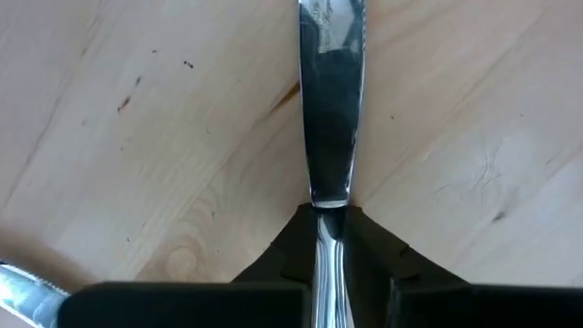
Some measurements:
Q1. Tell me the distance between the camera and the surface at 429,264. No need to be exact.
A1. 65 mm

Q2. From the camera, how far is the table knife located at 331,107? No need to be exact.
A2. 88 mm

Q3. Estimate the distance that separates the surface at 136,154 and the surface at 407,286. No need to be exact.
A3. 83 mm

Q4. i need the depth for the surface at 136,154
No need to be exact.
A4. 95 mm

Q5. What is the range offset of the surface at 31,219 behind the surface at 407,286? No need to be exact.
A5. 44 mm

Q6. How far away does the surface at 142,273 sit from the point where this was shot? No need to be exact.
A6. 110 mm

